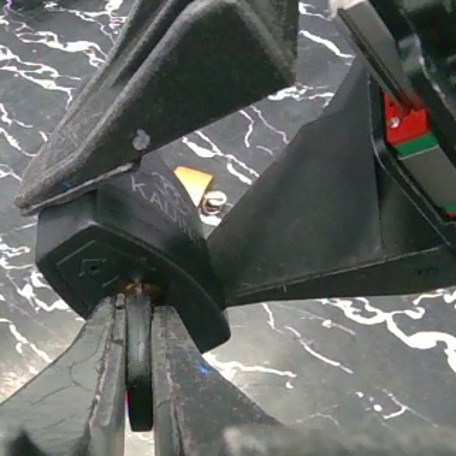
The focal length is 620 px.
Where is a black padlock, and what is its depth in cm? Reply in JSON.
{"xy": [121, 244], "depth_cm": 13.6}
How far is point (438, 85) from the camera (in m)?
0.103
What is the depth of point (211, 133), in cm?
54.7
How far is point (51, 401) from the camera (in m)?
0.086
